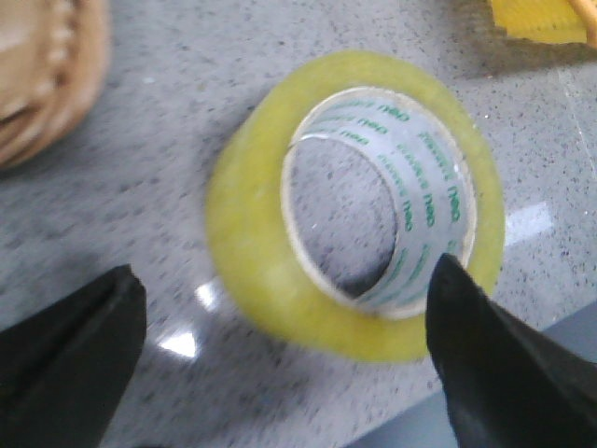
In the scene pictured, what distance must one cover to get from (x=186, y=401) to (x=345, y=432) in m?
0.067

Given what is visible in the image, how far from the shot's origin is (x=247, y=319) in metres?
0.180

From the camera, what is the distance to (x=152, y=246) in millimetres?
171

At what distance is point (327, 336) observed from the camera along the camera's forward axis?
5.44 inches

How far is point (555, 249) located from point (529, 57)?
117mm

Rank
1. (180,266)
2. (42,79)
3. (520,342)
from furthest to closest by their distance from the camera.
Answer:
1. (180,266)
2. (42,79)
3. (520,342)

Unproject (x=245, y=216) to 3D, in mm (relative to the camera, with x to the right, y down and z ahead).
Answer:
(-16, 4, 138)

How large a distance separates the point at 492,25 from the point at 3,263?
27.3 centimetres

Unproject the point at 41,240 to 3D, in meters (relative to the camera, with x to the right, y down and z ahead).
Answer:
(-0.088, 0.013, 0.157)

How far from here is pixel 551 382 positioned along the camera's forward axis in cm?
6.9

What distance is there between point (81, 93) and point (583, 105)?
0.976ft

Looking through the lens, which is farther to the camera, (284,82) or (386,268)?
(386,268)

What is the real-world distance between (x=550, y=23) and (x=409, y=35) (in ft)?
0.218

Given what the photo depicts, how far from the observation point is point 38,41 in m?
0.109

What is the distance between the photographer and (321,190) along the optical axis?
0.204 meters

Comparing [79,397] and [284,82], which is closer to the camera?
[79,397]

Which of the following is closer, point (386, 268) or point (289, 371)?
point (289, 371)

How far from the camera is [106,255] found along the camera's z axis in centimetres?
16.4

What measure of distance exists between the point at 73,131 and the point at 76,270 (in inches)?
1.99

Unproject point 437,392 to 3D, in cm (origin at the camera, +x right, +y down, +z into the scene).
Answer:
(6.2, 8.5, 20.7)

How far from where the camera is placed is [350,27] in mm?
230

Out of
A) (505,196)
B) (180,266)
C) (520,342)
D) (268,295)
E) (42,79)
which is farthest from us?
(505,196)

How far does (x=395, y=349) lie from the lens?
0.146m
